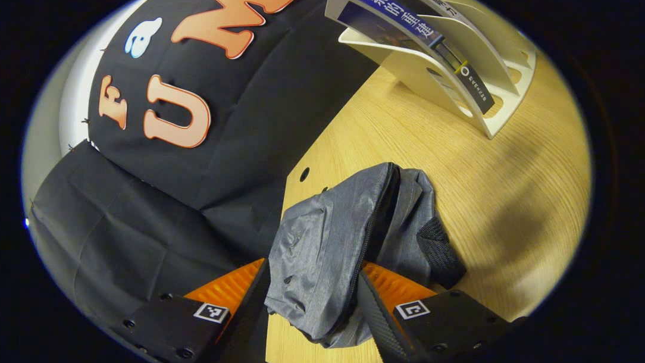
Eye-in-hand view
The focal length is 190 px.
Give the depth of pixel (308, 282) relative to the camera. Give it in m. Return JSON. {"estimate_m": 0.270}
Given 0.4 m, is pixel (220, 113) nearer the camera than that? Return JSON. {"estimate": false}
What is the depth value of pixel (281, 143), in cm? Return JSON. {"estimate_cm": 69.7}
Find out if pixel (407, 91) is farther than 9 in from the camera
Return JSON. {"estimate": true}
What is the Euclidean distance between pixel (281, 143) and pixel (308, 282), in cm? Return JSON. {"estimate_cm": 57.0}
